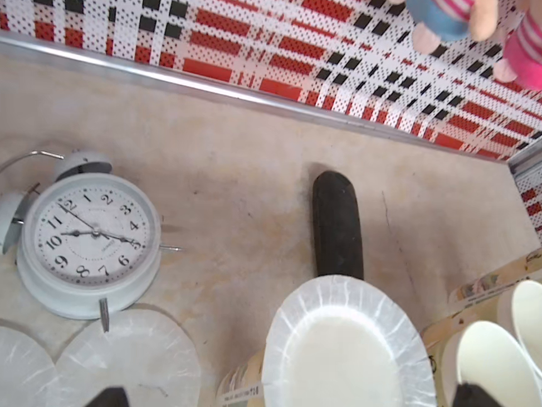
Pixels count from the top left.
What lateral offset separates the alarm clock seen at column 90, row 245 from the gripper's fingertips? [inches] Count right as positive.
-6.6
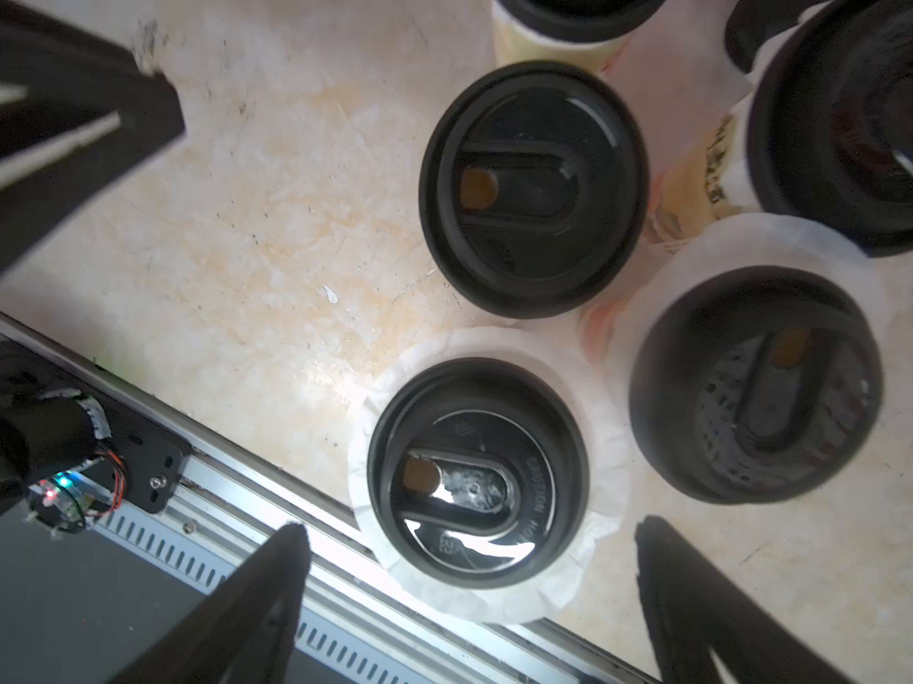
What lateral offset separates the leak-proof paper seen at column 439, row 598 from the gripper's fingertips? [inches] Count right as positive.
-0.5
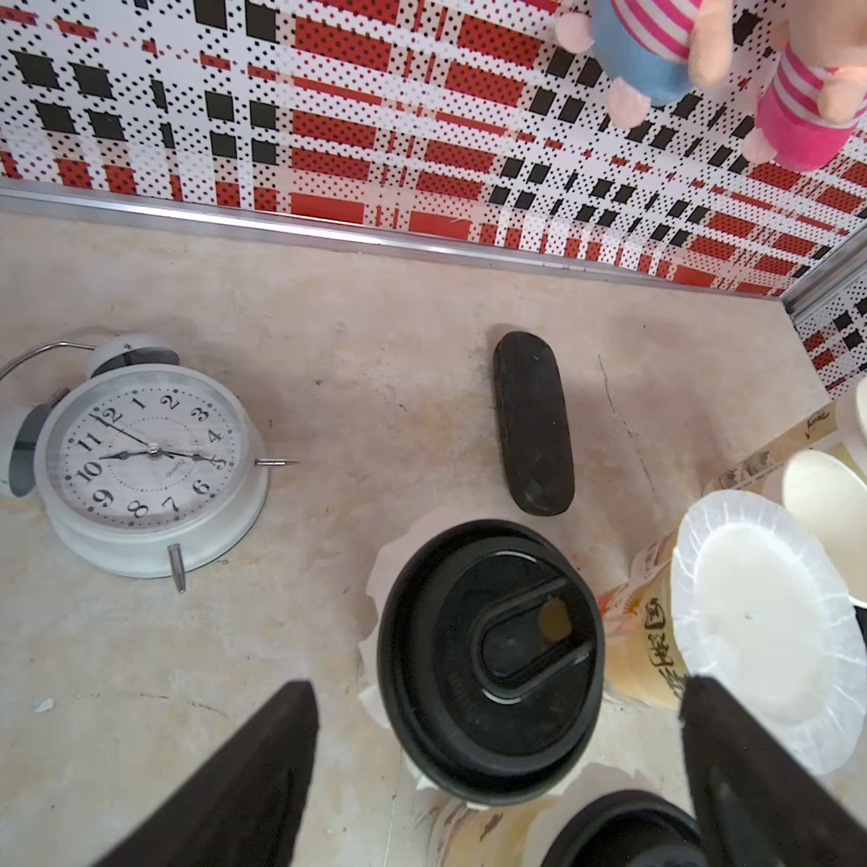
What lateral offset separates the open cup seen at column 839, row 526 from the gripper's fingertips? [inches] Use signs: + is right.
9.0
